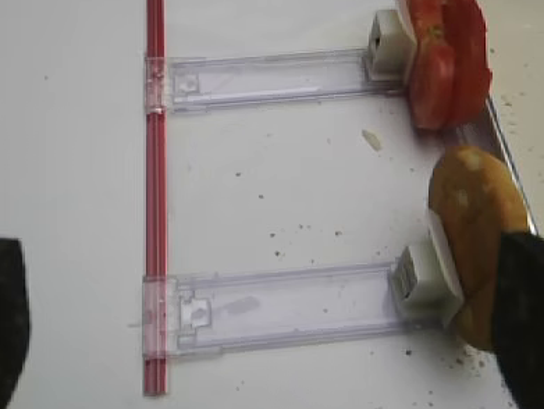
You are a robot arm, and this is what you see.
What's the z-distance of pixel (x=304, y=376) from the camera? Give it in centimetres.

About 30.9cm.

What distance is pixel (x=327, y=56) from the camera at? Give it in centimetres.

About 38.4cm.

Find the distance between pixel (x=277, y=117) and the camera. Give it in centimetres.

About 36.6cm.

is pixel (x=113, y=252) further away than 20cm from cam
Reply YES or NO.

YES.

